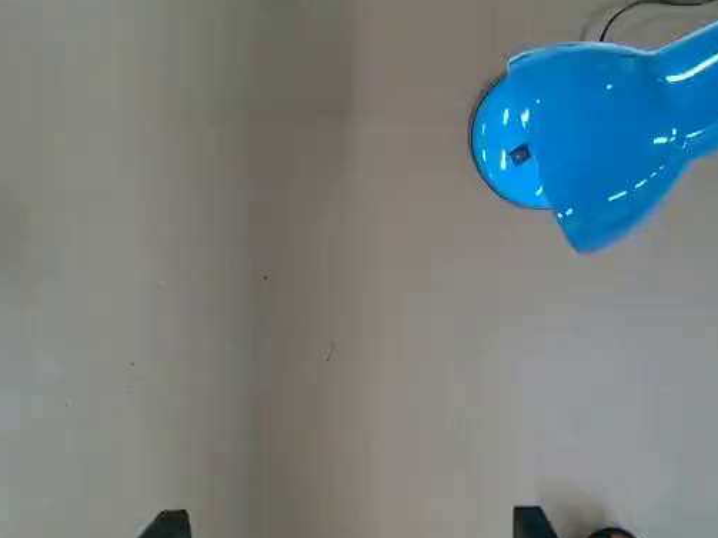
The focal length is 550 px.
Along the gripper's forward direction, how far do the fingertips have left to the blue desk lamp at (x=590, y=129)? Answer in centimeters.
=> The along-axis distance from the fingertips to the blue desk lamp at (x=590, y=129) works out to 10.7 cm.
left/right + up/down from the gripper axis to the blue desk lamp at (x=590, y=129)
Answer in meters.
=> The alignment correction needed for the blue desk lamp at (x=590, y=129) in gripper coordinates is 0.099 m right and 0.128 m up.
